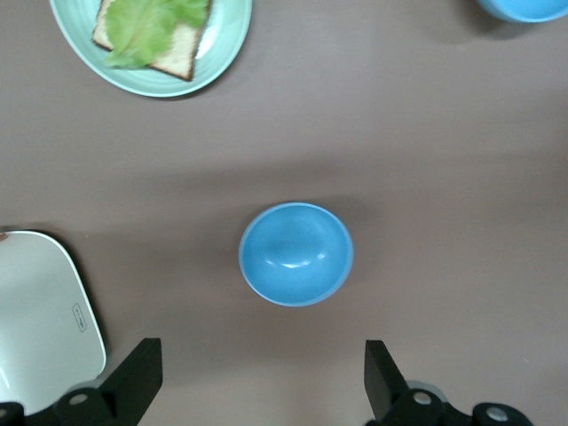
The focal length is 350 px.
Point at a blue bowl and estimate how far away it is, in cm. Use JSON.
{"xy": [296, 248], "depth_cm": 45.5}
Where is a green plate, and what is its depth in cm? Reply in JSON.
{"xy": [75, 15], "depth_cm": 35.2}
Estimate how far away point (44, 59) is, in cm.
37.6
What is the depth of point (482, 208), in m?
0.463
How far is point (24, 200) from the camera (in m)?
0.420
